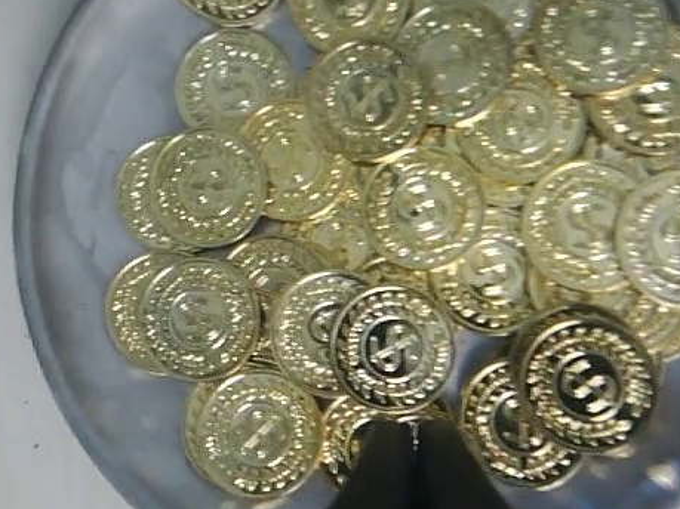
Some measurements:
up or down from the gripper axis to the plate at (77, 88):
up
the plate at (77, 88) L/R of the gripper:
left
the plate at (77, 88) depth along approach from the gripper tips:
10.8 centimeters
